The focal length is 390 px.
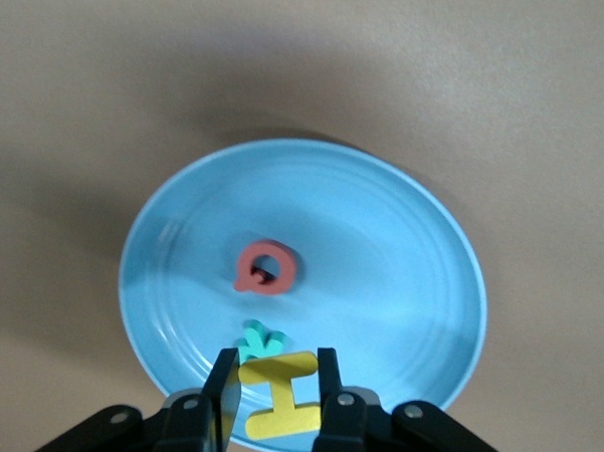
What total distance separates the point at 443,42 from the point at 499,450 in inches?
9.78

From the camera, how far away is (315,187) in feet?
0.654

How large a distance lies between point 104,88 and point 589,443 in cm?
35.1

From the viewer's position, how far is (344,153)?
0.569ft

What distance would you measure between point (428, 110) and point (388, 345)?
5.21 inches

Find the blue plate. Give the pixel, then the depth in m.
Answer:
[393, 235], 0.204 m

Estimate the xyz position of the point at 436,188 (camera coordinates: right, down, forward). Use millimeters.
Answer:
(69, -19, 198)

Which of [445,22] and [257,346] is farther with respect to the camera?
[257,346]

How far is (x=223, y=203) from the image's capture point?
0.681 feet

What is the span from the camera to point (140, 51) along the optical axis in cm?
19.3

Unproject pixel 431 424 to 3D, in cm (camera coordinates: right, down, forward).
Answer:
(3.5, 5.3, 10.3)

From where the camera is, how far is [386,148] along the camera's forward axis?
19.5 centimetres

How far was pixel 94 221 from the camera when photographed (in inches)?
9.03

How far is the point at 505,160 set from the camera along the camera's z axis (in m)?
0.189

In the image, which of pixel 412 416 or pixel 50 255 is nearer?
pixel 412 416

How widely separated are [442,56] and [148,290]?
197mm

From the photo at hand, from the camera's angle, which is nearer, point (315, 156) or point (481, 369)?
point (315, 156)

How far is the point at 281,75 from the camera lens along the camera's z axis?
0.620 feet
